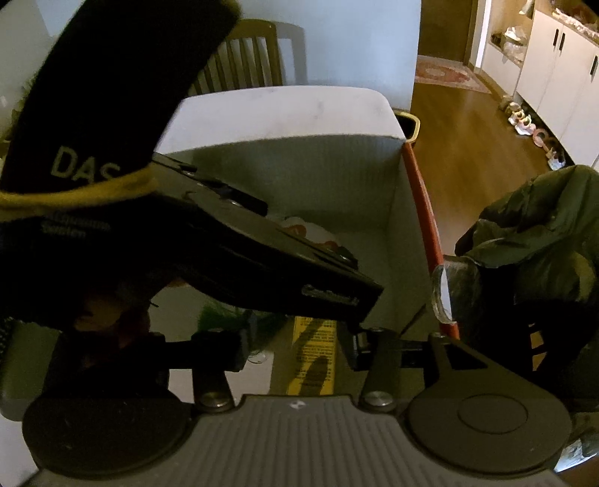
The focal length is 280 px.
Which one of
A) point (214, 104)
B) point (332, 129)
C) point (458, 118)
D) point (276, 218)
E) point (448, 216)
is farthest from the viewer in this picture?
point (458, 118)

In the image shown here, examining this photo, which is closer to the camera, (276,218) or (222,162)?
(222,162)

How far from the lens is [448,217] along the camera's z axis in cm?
116.3

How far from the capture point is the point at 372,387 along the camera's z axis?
0.198ft

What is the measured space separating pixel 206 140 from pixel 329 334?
1.052 feet

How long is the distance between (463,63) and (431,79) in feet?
2.472

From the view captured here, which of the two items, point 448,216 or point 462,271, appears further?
point 448,216

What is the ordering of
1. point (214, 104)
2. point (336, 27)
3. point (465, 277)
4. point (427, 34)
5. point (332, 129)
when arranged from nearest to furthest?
point (332, 129) < point (214, 104) < point (465, 277) < point (336, 27) < point (427, 34)

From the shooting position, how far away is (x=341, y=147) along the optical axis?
0.576ft

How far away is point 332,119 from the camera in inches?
14.08

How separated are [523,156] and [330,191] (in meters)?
1.918

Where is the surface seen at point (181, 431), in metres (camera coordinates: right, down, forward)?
(-0.023, 0.036, 0.043)

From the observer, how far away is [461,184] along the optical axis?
49.32 inches

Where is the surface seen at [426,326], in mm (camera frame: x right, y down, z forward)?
(68, 40, 132)

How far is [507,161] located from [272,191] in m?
1.784

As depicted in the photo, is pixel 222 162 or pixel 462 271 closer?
pixel 222 162

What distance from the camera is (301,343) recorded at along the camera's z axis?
0.596 feet

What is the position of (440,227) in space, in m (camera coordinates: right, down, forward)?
(0.645, -0.099, 1.143)

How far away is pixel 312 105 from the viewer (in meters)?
0.380

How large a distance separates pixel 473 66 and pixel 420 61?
0.590m

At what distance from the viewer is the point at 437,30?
174.5 cm

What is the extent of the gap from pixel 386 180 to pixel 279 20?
1.023 m

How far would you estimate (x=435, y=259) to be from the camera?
0.403 feet
